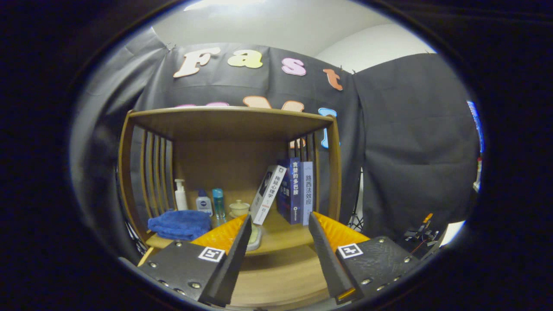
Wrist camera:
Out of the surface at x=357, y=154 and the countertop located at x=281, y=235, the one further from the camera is the surface at x=357, y=154.
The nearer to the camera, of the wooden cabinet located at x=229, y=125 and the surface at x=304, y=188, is the wooden cabinet located at x=229, y=125.
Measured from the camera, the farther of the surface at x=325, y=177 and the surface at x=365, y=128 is the surface at x=365, y=128.
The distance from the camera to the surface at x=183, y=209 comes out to 43.2 centimeters.
